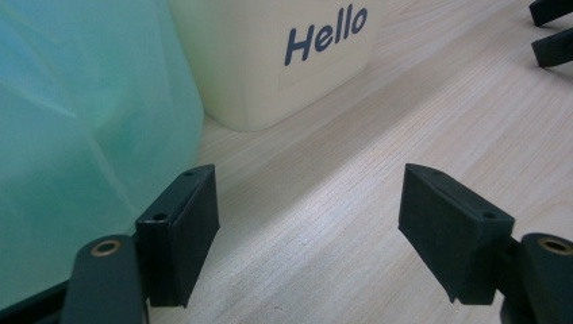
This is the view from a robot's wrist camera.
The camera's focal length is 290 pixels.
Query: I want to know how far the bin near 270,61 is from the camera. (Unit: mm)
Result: 152 mm
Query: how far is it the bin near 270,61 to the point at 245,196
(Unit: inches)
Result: 2.8 in
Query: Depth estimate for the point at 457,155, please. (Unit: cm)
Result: 17.7 cm
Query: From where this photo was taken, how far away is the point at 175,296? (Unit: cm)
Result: 7.0 cm
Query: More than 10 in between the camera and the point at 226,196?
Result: no
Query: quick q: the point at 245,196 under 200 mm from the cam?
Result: yes
